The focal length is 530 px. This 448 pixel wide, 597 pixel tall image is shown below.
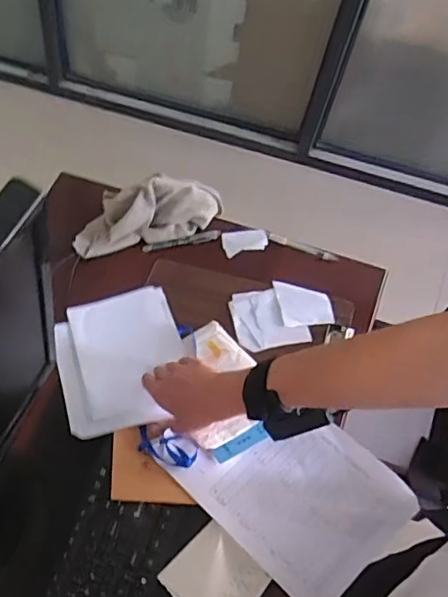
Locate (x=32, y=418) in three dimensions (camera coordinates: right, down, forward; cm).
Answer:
(-25.9, 16.0, 66.4)

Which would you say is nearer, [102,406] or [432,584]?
[432,584]

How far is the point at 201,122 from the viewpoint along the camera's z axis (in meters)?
2.132

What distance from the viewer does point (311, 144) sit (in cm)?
210.0

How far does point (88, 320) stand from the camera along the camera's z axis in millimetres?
817

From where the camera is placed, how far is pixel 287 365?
50.8cm

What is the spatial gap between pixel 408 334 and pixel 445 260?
1826 millimetres

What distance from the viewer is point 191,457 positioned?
2.179 ft

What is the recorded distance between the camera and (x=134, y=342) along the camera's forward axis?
0.793 metres

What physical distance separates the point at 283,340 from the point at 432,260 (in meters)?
1.491

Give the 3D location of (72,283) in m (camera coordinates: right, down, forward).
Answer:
(-0.248, -0.020, 0.852)

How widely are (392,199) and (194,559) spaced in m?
1.726

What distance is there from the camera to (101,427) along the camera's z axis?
26.33 inches

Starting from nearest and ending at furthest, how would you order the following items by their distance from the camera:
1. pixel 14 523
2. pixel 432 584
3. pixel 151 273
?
pixel 432 584, pixel 14 523, pixel 151 273

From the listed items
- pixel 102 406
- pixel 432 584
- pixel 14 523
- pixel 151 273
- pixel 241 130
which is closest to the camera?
pixel 432 584

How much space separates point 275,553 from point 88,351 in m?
0.390

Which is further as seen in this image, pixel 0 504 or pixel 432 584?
pixel 0 504

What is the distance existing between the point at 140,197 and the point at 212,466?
0.461 metres

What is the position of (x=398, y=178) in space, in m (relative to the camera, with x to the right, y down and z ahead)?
(0.544, -0.355, 2.065)

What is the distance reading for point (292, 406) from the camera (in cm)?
53.0

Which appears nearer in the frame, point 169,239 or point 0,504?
point 0,504

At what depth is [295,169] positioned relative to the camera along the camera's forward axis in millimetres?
2141

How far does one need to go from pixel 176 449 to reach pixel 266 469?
0.123m
